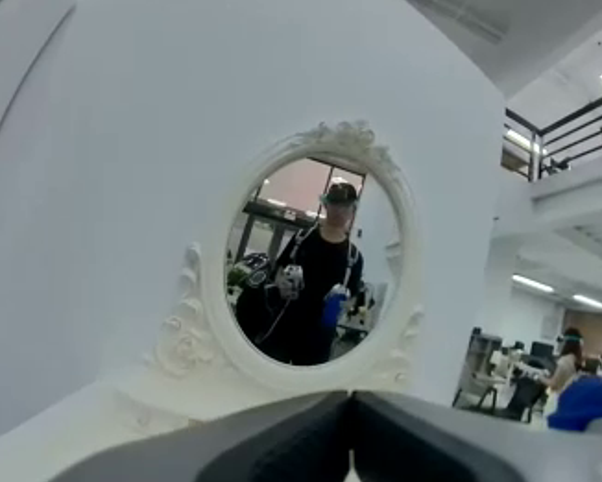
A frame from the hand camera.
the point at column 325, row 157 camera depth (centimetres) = 75.1
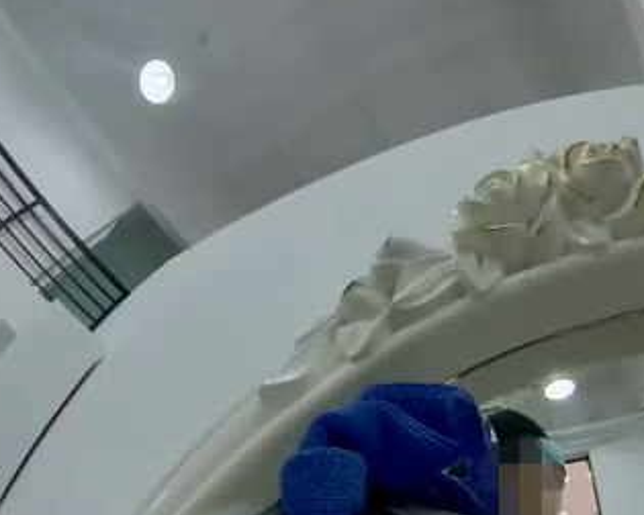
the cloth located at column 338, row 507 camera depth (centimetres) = 6.8
